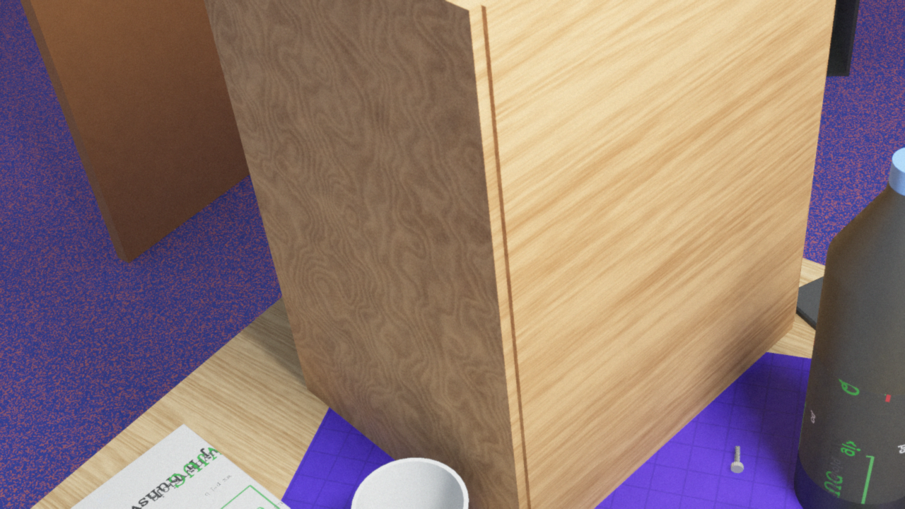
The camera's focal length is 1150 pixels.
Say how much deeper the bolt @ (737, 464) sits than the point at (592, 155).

around 0.22 meters

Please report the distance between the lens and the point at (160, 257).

around 2.30 meters

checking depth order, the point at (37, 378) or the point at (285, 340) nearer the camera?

the point at (285, 340)

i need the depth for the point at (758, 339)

around 0.97 meters

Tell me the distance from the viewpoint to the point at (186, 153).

around 2.31 meters

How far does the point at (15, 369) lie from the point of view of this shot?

around 2.09 meters

